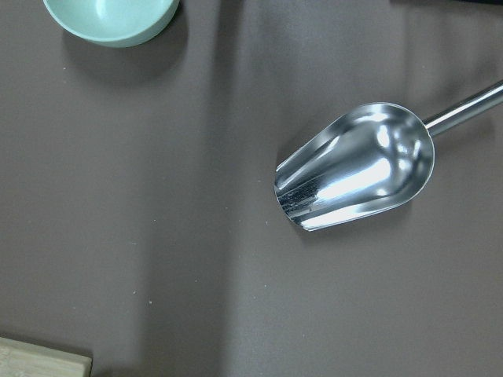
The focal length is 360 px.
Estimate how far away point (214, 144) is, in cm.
37.5
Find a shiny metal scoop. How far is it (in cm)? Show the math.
Pixel: (367, 164)
Endpoints: (377, 103), (409, 199)
Apparent span = sqrt((409 - 377)^2 + (199 - 103)^2) = 101 px
True span ≈ 9.2 cm
Distance = focal length * true span / apparent span = 360 * 9.2 / 101 = 32.8 cm
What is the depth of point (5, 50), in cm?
39.0
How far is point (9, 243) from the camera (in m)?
0.379
